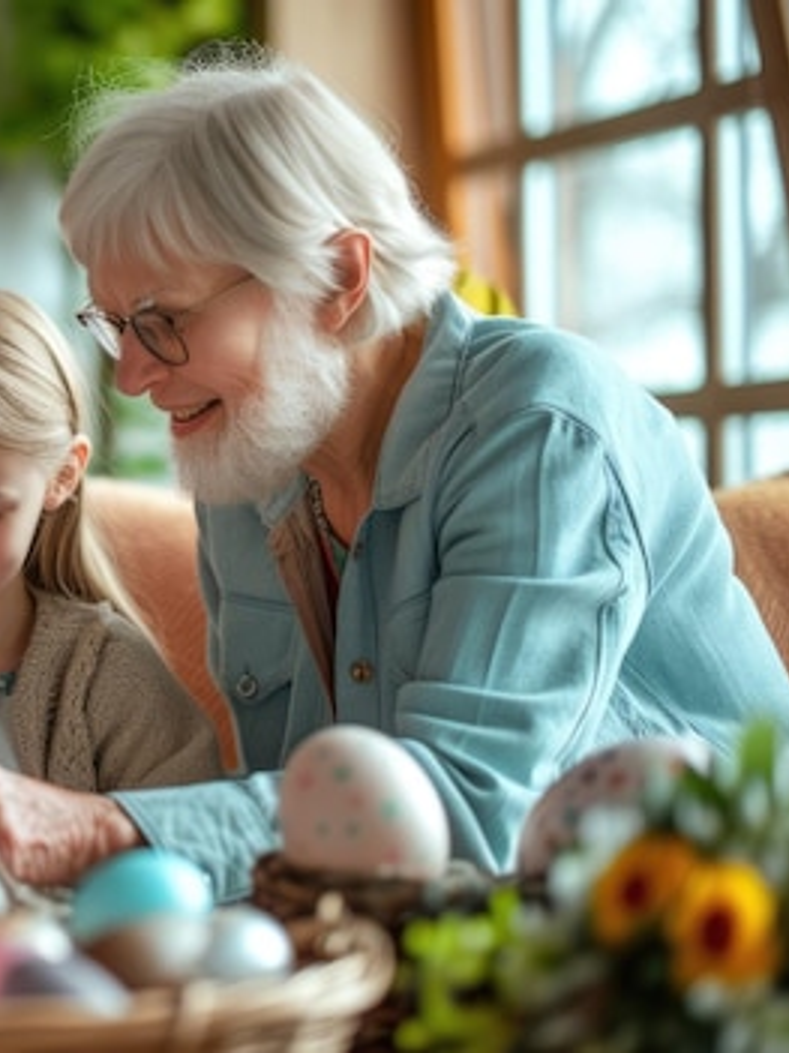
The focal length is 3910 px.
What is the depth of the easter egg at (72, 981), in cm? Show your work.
Opposite edges: (3, 974), (129, 995)
Real span ≈ 5.2 cm
Span in pixels = √((129 − 3)² + (995 − 974)²) = 128 px
Distance = focal length × real span / span in pixels = 3910 × 5.2 / 128 = 158.8 cm
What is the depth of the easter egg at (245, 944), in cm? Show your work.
Opposite edges: (198, 963), (293, 963)
Real span ≈ 4.0 cm
Span in pixels = 293 − 198 = 95 px
Distance = focal length × real span / span in pixels = 3910 × 4.0 / 95 = 164.6 cm
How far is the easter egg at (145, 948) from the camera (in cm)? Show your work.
Opposite edges: (83, 951), (210, 936)
Real span ≈ 5.4 cm
Span in pixels = √((210 − 83)² + (951 − 936)²) = 128 px
Distance = focal length × real span / span in pixels = 3910 × 5.4 / 128 = 165.0 cm
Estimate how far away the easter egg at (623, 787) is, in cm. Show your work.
Opposite edges: (517, 870), (705, 746)
Real span ≈ 10.2 cm
Span in pixels = √((705 − 517)² + (870 − 746)²) = 225 px
Distance = focal length × real span / span in pixels = 3910 × 10.2 / 225 = 177.3 cm
